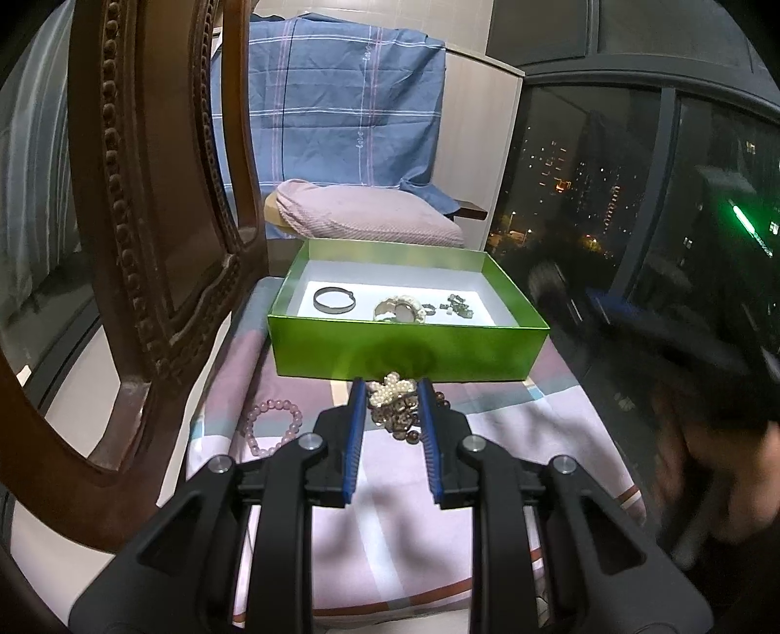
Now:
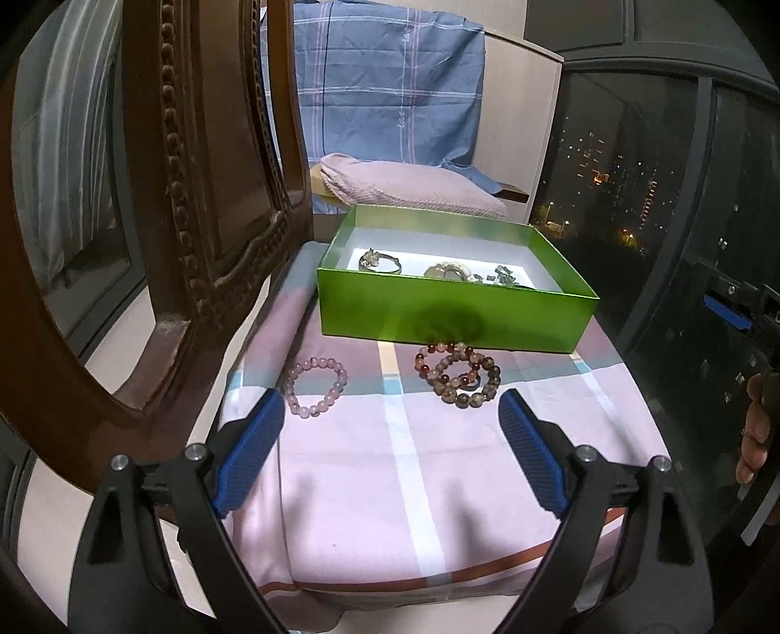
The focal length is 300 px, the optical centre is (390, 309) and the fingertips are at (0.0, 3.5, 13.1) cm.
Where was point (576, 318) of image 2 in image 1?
[528, 346]
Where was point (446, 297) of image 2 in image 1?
[396, 336]
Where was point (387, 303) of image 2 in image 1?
[338, 344]
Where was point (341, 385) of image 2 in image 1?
[296, 427]
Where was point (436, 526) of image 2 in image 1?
[391, 555]
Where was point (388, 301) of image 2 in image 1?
[339, 343]
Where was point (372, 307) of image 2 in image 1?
[323, 349]
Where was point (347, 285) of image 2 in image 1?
[297, 330]
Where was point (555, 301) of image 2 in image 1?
[504, 333]
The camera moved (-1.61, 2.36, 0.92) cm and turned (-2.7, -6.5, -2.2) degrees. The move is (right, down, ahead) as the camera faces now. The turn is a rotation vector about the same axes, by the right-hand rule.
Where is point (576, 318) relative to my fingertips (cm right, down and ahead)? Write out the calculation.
In image 1: (528, 346)
Lens distortion: too large to triangulate
Estimated depth ≈ 25.9 cm
Right of the camera ≈ 18.7 cm
Down from the camera ≈ 0.9 cm
Offset = (right, down, depth) - fingertips = (18.7, 0.9, 25.9) - (0.0, 3.5, 13.1) = (18.7, -2.6, 12.8) cm
Is that point where the fingertips would close? no
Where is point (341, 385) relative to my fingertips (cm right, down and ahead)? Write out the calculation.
In image 1: (296, 427)
Lens distortion: too large to triangulate
Estimated depth ≈ 23.4 cm
Right of the camera ≈ -4.0 cm
Down from the camera ≈ 6.1 cm
Offset = (right, down, depth) - fingertips = (-4.0, 6.1, 23.4) - (0.0, 3.5, 13.1) = (-4.0, 2.6, 10.3) cm
Is that point where the fingertips would close? no
